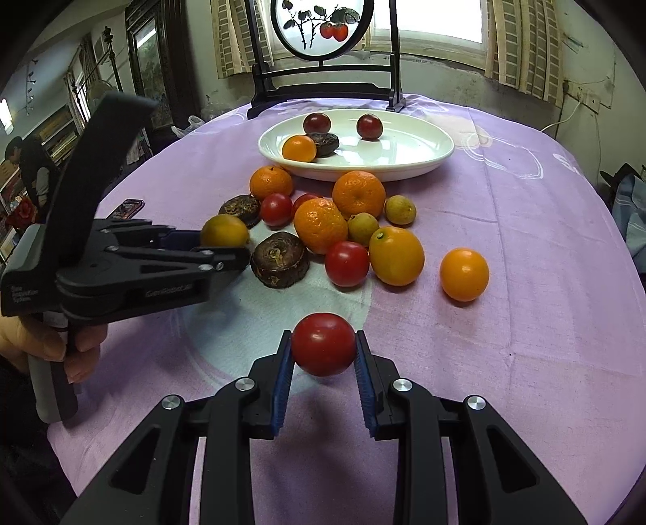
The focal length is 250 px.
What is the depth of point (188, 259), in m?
0.124
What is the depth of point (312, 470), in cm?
9.9
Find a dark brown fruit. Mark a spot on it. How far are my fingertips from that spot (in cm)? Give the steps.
Where the fingertips would meet: pixel (326, 343), depth ≈ 12.9 cm
Dark brown fruit: pixel (279, 261), depth ≈ 16.9 cm
Ahead = object depth − fingertip depth = 16.9 − 12.9 = 4.0 cm
Right of the fingertips ≈ -3.2 cm
Down from the fingertips ≈ -4.6 cm
Distance = √(ahead² + right² + down²) = √(4.0² + (-3.2)² + (-4.6)²) = 6.9 cm
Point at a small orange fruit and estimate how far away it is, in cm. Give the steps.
Position in the image: (319, 225)
Opposite edges: (300, 237), (338, 211)
Size in pixels = √((338 − 300)² + (237 − 211)²) = 46 px
Real size ≈ 3.3 cm
Distance from the camera = focal length × real size ÷ size in pixels = 250 × 3.3 ÷ 46 = 17.9 cm
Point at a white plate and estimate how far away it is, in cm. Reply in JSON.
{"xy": [411, 146], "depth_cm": 29.9}
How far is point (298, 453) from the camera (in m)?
0.106
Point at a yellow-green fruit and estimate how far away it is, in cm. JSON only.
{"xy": [400, 210], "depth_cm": 19.5}
